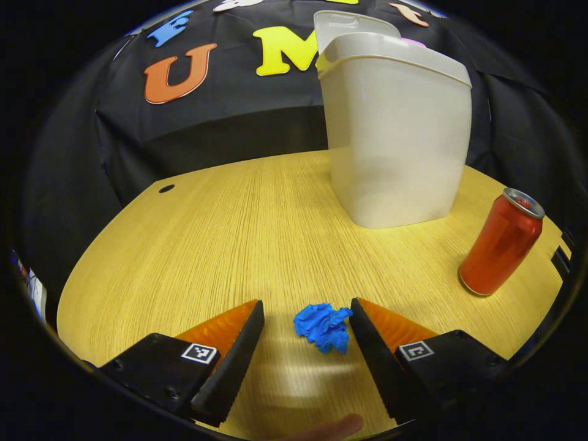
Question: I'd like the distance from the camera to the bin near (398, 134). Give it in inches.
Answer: 6.1 in

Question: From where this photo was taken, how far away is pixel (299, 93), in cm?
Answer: 49.5 cm

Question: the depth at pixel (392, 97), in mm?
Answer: 129 mm

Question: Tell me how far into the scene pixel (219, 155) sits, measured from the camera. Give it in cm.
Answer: 59.1 cm

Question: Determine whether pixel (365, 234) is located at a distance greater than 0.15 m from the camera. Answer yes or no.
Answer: Yes

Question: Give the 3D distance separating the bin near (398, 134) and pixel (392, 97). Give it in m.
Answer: 0.044 m

